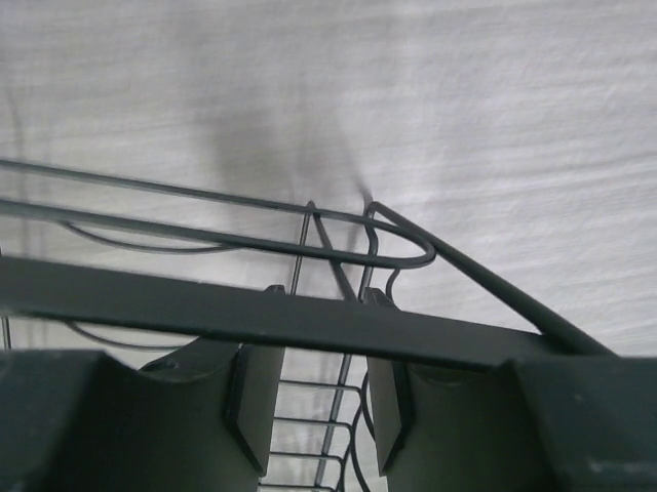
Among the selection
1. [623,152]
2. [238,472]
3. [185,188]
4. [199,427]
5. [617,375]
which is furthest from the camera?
[623,152]

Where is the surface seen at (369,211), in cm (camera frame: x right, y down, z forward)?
(2.1, -1.8, 21.3)

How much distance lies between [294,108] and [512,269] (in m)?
0.156

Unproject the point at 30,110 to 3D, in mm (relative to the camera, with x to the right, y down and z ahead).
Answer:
(-132, -60, 175)

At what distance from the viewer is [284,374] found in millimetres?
244

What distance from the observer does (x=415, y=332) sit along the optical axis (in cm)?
7.0

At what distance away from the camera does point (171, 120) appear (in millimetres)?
185

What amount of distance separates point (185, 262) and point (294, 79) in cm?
10.7

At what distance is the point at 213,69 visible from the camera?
18.0 cm

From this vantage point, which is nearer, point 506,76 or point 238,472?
point 238,472

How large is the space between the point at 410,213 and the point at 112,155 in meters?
0.151

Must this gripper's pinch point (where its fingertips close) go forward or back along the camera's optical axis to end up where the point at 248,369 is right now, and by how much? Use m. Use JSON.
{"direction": "back", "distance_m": 0.070}

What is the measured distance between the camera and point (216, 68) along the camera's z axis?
0.180 metres

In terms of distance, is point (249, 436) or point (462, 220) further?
point (462, 220)

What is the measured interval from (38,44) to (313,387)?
223mm

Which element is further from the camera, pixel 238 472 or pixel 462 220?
pixel 462 220

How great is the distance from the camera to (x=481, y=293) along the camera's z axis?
0.241 m

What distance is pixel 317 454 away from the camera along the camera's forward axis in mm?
269

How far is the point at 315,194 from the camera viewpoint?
0.207 meters

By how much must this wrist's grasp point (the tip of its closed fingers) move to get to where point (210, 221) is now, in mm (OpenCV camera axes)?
(-58, -30, 55)

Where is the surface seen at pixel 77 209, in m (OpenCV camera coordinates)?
(-0.122, -0.017, 0.193)

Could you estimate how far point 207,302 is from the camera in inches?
2.59

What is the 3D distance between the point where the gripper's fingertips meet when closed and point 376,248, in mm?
78

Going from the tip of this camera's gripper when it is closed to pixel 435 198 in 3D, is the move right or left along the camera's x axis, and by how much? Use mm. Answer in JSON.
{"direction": "right", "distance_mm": 60}

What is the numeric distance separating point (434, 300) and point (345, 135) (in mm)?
111

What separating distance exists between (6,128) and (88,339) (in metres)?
0.112

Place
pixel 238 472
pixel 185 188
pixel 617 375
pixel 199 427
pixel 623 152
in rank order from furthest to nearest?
pixel 623 152, pixel 185 188, pixel 238 472, pixel 199 427, pixel 617 375
